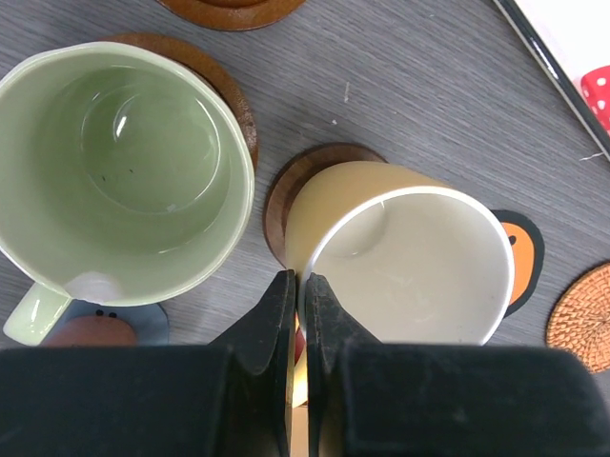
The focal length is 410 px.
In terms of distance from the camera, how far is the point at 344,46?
0.224 meters

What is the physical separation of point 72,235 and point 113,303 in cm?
3.7

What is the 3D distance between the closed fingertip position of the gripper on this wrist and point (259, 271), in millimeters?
114

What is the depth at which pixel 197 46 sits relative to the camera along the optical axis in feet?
0.687

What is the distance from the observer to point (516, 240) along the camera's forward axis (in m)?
0.289

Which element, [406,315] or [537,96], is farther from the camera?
[537,96]

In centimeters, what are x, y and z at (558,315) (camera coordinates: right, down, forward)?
(19.8, 6.8, 31.9)

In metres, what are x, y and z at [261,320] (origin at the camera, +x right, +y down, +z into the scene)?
(-0.010, 0.021, 0.095)

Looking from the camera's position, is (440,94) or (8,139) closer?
(8,139)

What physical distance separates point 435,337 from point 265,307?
9.9 centimetres

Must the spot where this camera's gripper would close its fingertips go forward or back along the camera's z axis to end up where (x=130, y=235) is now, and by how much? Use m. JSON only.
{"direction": "forward", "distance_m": 0.042}

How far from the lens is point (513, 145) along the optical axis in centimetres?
26.6

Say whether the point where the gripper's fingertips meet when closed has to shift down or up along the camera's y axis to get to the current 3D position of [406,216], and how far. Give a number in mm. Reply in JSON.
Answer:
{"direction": "up", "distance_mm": 25}

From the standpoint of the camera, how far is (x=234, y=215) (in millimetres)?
151

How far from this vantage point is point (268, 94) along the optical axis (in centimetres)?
22.5

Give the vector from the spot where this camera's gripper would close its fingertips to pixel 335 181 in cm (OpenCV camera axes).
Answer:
(1.6, -3.9, 3.1)

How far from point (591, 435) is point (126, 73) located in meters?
0.211

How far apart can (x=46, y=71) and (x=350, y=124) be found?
6.19 inches

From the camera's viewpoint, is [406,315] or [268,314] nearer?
[268,314]

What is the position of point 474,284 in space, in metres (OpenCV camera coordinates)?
(0.069, 0.023, 0.167)

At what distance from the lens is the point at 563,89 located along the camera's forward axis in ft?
0.798

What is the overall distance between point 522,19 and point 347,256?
16.3cm

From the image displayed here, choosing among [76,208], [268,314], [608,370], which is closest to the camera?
[268,314]

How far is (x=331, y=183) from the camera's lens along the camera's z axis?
0.592 feet

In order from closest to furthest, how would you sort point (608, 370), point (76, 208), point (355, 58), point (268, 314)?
point (268, 314), point (76, 208), point (355, 58), point (608, 370)

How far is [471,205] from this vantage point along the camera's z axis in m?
0.141

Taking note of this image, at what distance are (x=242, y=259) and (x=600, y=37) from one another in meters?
0.259
